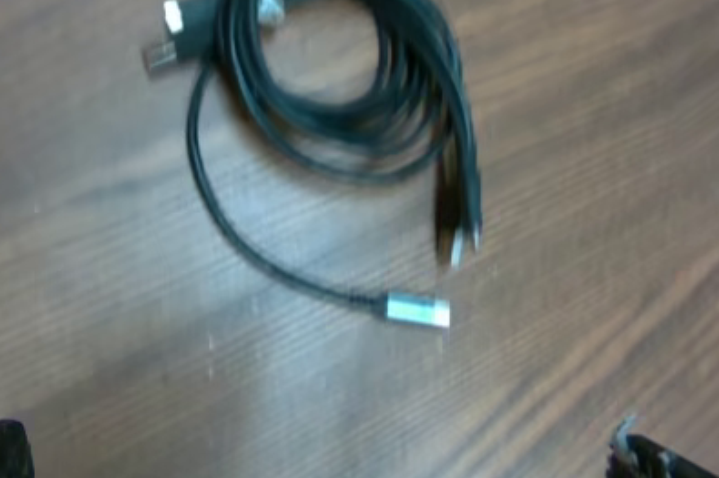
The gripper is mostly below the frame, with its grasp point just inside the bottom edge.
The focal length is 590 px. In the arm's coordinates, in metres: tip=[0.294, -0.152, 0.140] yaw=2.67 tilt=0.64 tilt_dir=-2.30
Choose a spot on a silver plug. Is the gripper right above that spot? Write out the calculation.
Silver plug: at (417, 309)
Where the gripper would land: (257, 388)
Offset right in the image ~ 0.067 m
Offset up in the image ~ 0.033 m
Image right, in the arm's axes = (cos(yaw), sin(yaw)) = (cos(2.67), sin(2.67)) = (-0.891, 0.454)
Image up, in the arm's axes = (-sin(yaw), cos(yaw)) = (-0.454, -0.891)
Move = offset right * image right + offset up * image up = 0.067 * (-0.891, 0.454) + 0.033 * (-0.454, -0.891) = (-0.075, 0.001) m
Target = tip + move = (0.294, -0.152) + (-0.075, 0.001) = (0.219, -0.151) m
Length of the move = sqrt((-0.075)**2 + 0.001**2) = 0.075 m
Lined up (within 0.02 m)? 0.075 >= 0.02, so no
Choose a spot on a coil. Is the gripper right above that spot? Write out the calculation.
Coil: at (344, 49)
Where the gripper would land: (257, 388)
Offset right in the image ~ 0.035 m
Offset up in the image ~ 0.150 m
Image right, in the arm's axes = (cos(yaw), sin(yaw)) = (cos(2.67), sin(2.67)) = (-0.891, 0.454)
Image up, in the arm's axes = (-sin(yaw), cos(yaw)) = (-0.454, -0.891)
Move = offset right * image right + offset up * image up = 0.035 * (-0.891, 0.454) + 0.150 * (-0.454, -0.891) = (-0.099, -0.118) m
Target = tip + move = (0.294, -0.152) + (-0.099, -0.118) = (0.195, -0.270) m
Length of the move = sqrt((-0.099)**2 + (-0.118)**2) = 0.154 m
Lined up (within 0.02 m)? 0.154 >= 0.02, so no
